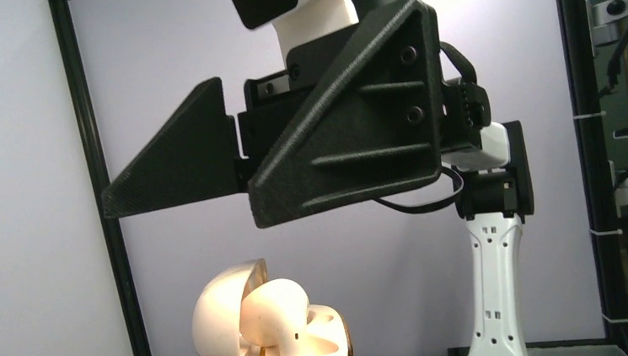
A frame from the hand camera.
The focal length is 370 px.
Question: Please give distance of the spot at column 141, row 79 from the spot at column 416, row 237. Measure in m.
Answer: That's roughly 0.68 m.

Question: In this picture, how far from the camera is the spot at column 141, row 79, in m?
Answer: Depth: 0.81 m.

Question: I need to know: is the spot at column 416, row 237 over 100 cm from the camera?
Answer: No.

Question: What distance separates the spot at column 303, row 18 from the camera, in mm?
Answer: It's roughly 175 mm from the lens.

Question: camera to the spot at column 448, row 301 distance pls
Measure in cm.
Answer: The camera is 72 cm from the spot at column 448, row 301.

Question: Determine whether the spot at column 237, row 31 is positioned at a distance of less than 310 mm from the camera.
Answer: No.

